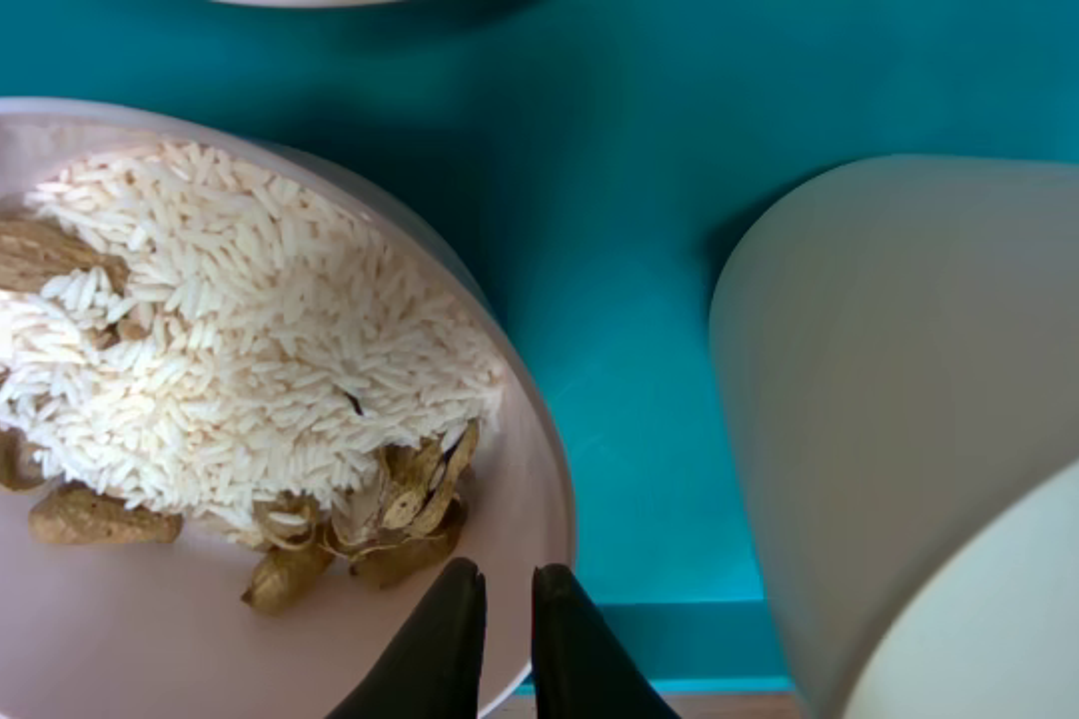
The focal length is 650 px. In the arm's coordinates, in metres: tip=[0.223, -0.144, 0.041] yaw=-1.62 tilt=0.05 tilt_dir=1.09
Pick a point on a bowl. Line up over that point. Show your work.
Bowl: pixel (60, 632)
Going straight down, the gripper lands at: (511, 476)
Error right in the image ≈ -0.088 m
Error up in the image ≈ -0.030 m
Image right, in the arm's axes = (cos(yaw), sin(yaw)) = (cos(-1.62), sin(-1.62)) = (-0.049, -0.999)
Image up, in the arm's axes = (-sin(yaw), cos(yaw)) = (0.999, -0.049)
Move = error right × image right + error up × image up = -0.088 × (-0.049, -0.999) + (-0.030) × (0.999, -0.049) = (-0.026, 0.089) m
Target = tip + move = (0.223, -0.144) + (-0.026, 0.089) = (0.197, -0.055) m
Distance to move = √((-0.026)² + 0.089²) = 0.093 m
Lined up already (within 0.02 m)? 0.093 ≥ 0.02, so no
